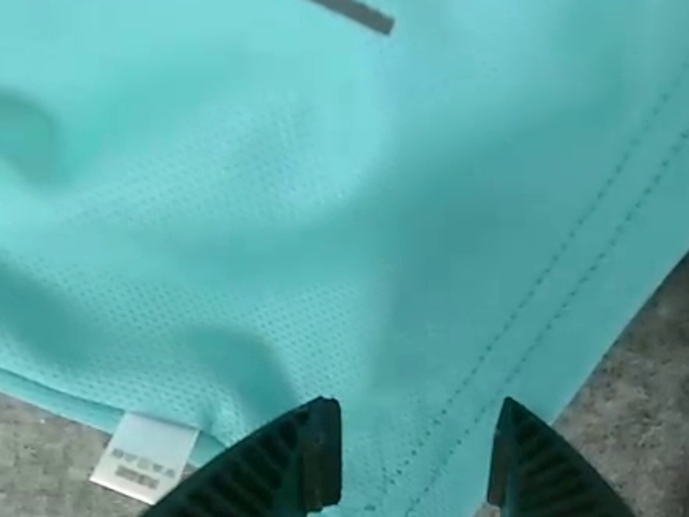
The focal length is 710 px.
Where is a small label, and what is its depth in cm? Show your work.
Position in the image: (146, 455)
Opposite edges: (128, 496), (159, 419)
Apparent size = √((159 - 128)² + (496 - 419)²) = 83 px
Actual size ≈ 1.8 cm
Distance = focal length × actual size / apparent size = 710 × 1.8 / 83 = 15.4 cm
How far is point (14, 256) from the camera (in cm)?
13.5
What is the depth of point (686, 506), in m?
0.162
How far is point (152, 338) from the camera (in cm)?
14.5
